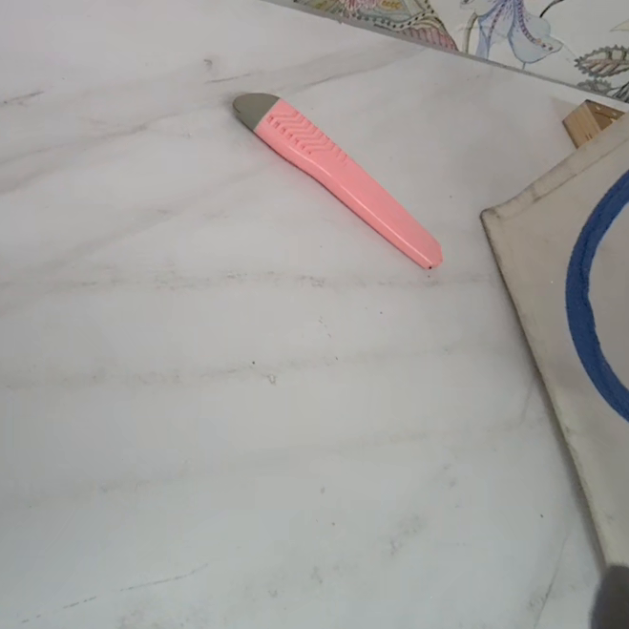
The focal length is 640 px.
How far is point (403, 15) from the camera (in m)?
0.598
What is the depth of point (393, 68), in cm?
52.2
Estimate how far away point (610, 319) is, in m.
0.386
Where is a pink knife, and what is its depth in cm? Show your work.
Pixel: (280, 124)
Edge pixels: (243, 94), (440, 260)
Size in the image = √((440 - 243)² + (260 - 94)²) = 258 px
True size ≈ 15.6 cm
Depth = focal length · true size / size in the image = 640 · 15.6 / 258 = 38.7 cm
